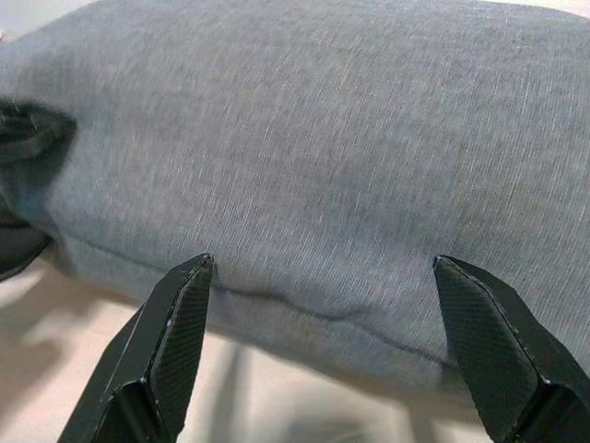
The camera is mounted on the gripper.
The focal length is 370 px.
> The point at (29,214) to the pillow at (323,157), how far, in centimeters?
12.2 cm
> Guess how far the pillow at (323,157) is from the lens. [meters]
0.106 m
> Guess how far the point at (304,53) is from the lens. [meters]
0.122 m
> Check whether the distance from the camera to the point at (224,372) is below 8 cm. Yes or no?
No
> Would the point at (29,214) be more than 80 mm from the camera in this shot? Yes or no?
Yes
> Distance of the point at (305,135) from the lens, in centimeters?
10.9 cm
